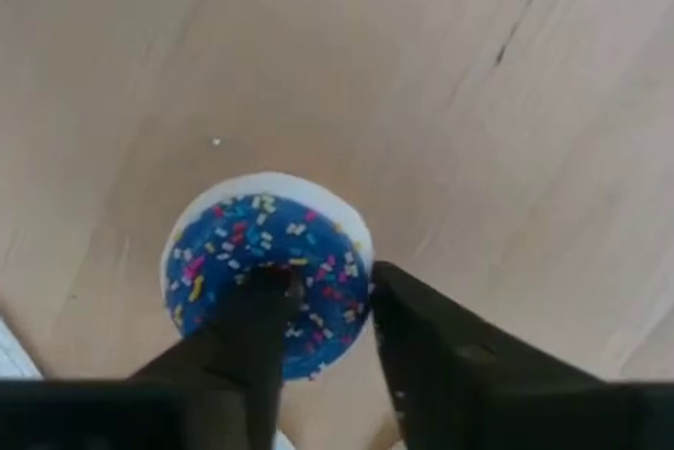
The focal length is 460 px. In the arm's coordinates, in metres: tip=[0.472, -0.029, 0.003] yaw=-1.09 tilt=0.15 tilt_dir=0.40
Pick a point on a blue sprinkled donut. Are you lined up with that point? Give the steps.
Blue sprinkled donut: pixel (265, 231)
Going straight down, the gripper lands at: (318, 289)
Offset right in the picture ≈ -0.012 m
Offset up in the picture ≈ 0.018 m
Picture right, in the arm's axes = (cos(yaw), sin(yaw)) = (cos(-1.09), sin(-1.09)) = (0.462, -0.887)
Picture up, in the arm's axes = (-sin(yaw), cos(yaw)) = (0.887, 0.462)
Move = offset right × picture right + offset up × picture up = -0.012 × (0.462, -0.887) + 0.018 × (0.887, 0.462) = (0.010, 0.019) m
Target = tip + move = (0.472, -0.029) + (0.010, 0.019) = (0.482, -0.010) m
Length of the move = √(0.010² + 0.019²) = 0.021 m
Lined up (within 0.02 m)? 0.021 ≥ 0.02, so no
